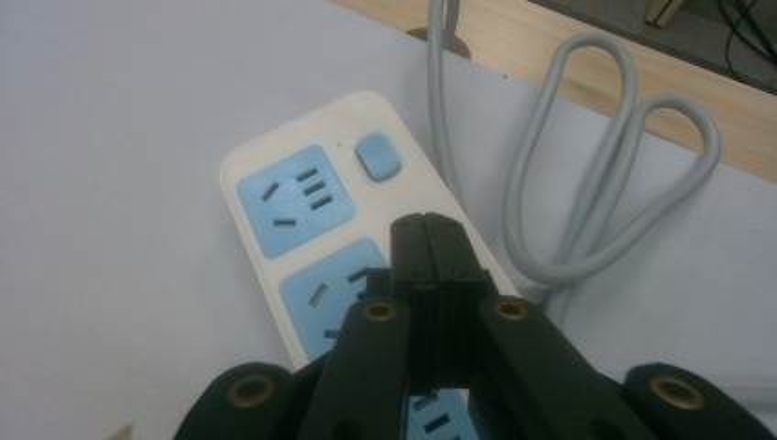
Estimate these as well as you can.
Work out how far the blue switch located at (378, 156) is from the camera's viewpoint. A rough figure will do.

14 cm, roughly.

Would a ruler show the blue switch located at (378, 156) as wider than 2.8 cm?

no

